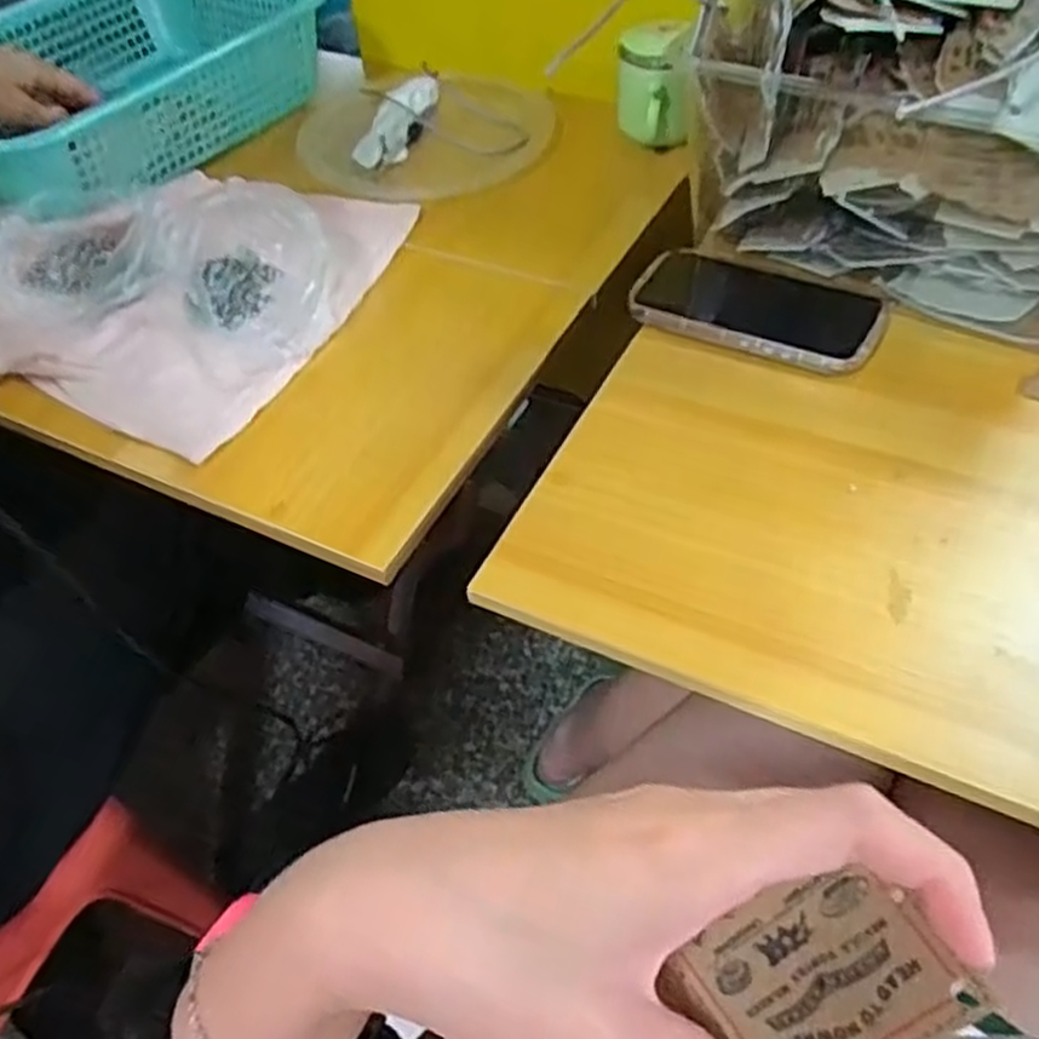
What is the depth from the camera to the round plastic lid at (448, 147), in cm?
86.2
